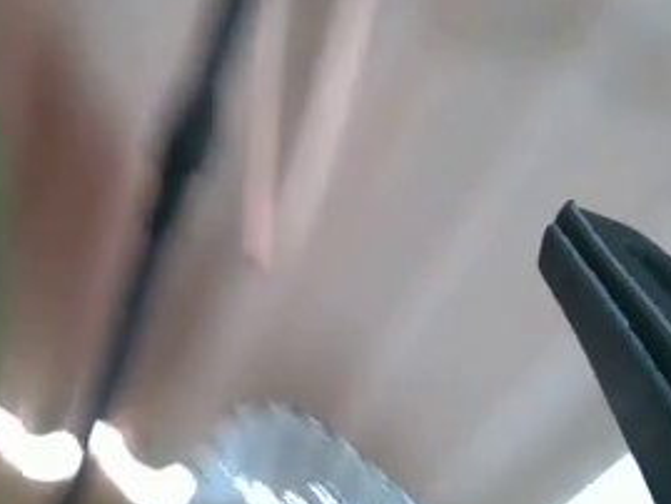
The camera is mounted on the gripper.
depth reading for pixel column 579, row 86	826 mm
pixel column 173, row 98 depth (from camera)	773 mm
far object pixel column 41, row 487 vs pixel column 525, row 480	pixel column 525, row 480
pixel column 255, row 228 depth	907 mm
